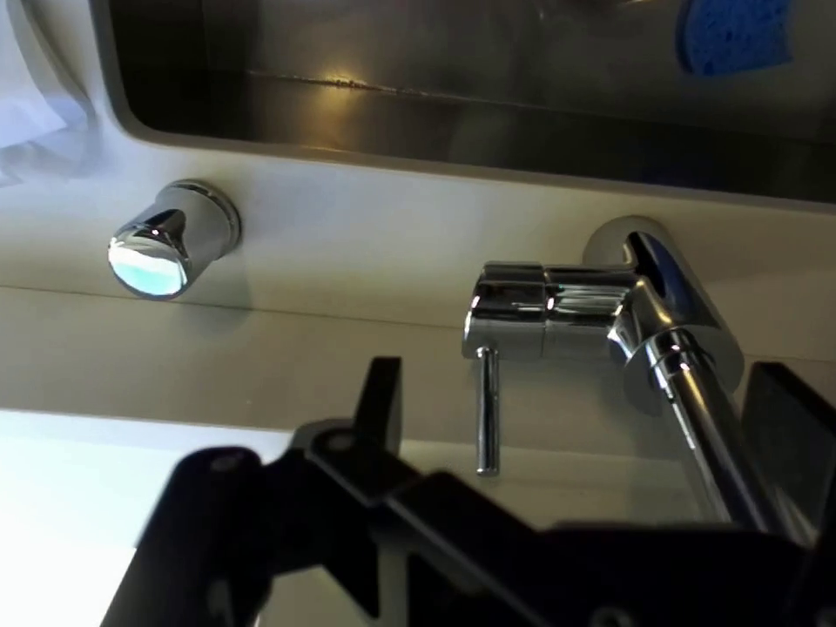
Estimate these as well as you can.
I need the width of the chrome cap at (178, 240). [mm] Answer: approximately 41 millimetres
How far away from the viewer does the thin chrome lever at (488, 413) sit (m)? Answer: approximately 0.284 metres
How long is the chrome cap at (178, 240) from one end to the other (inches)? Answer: approximately 2.8 inches
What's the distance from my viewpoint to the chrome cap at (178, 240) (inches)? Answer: approximately 12.1 inches
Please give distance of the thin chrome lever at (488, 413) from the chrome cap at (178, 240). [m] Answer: approximately 0.169 metres
